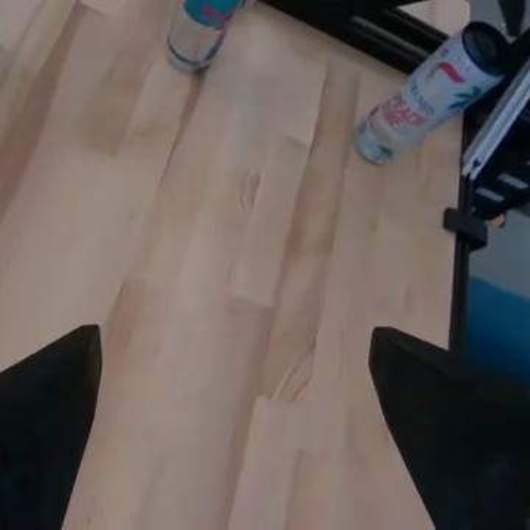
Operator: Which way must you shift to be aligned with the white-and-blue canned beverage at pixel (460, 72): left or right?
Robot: Right.
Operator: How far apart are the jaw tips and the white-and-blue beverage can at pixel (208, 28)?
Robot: 40.0 cm.
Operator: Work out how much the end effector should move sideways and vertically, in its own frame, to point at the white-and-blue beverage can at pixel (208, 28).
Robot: 0.7 cm left, then 11.4 cm up.
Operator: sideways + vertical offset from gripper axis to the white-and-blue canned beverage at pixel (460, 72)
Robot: 21.3 cm right, then 7.6 cm up.
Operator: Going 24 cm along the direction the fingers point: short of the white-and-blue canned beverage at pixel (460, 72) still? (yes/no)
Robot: Yes.
